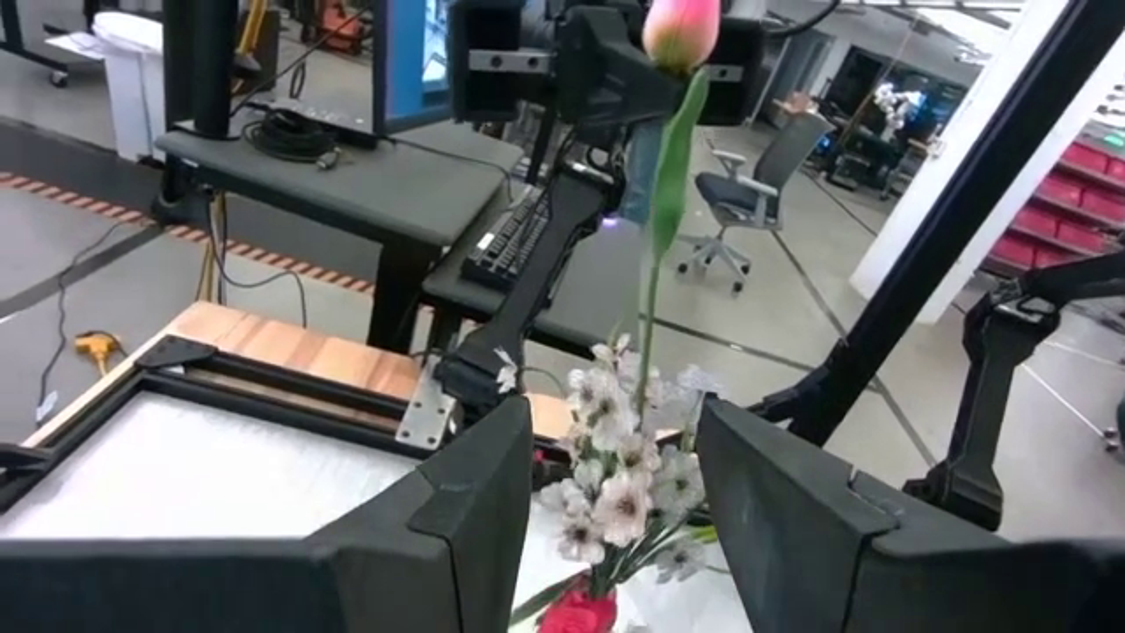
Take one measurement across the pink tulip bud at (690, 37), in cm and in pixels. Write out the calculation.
Physical span ≈ 3.2 cm
Edges: (644, 37), (716, 37)
Span in the image = 716 - 644 = 72 px
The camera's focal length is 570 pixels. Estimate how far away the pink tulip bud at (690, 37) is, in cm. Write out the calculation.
Distance = focal length · physical span / span in the image = 570 · 3.2 / 72 = 25.3 cm
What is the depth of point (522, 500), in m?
0.093
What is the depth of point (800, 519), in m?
0.069
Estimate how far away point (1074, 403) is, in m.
3.759
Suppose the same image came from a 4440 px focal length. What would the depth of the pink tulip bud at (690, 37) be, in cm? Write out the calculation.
Distance = focal length · physical span / span in the image = 4440 · 3.2 / 72 = 197.3 cm
